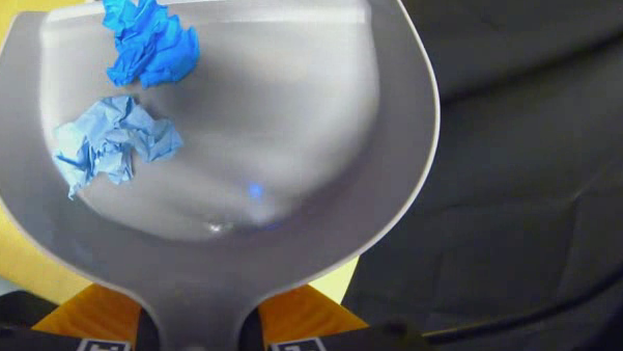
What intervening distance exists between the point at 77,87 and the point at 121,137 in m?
0.040

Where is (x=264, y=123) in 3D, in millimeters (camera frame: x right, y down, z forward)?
(-21, -27, 149)

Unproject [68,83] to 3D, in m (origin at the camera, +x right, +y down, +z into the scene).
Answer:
(-0.116, -0.048, 0.123)

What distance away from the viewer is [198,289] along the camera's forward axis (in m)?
0.113

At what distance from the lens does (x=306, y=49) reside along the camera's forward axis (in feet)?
0.492

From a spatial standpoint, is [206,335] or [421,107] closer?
[206,335]

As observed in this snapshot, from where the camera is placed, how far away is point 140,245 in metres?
0.124

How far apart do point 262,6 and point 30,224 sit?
152 millimetres

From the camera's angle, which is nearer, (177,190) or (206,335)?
(206,335)

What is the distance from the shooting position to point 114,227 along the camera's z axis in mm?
126

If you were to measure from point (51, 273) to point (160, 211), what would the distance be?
0.152 m

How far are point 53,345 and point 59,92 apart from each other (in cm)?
13.4

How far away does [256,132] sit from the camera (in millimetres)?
148

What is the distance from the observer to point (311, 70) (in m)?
0.152

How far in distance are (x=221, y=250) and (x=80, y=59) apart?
0.411 ft

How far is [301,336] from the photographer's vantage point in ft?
0.301

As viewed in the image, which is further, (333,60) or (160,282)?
(333,60)

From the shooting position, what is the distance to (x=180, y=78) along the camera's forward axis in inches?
5.36

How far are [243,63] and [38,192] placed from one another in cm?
11.5

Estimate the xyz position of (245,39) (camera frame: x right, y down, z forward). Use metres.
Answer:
(-0.029, -0.072, 0.142)

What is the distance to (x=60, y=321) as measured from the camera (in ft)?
0.241
